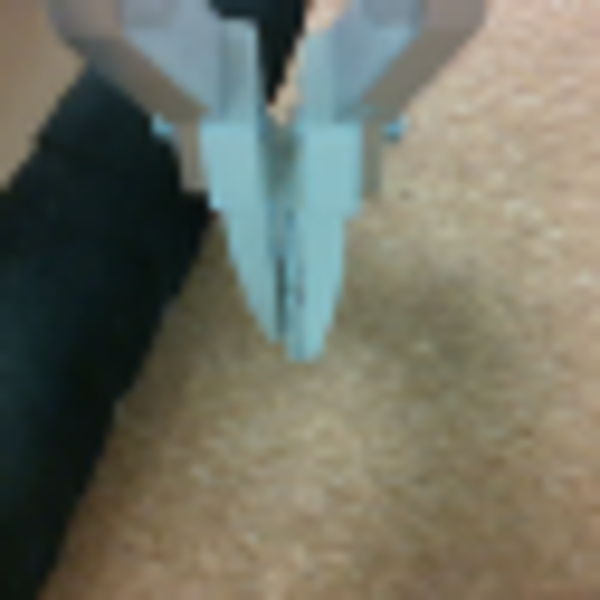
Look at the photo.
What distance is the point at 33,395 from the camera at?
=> 27.8 cm
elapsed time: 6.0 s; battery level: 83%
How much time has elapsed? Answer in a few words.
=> 6.0 s
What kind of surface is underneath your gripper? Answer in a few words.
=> A beige, textured surface
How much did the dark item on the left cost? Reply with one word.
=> Unknown
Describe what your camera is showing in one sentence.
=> Closed pale blue gripper fingers point down over a blurry, beige, textured surface, with a large black shape running along the left side.
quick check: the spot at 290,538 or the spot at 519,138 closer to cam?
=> The spot at 290,538
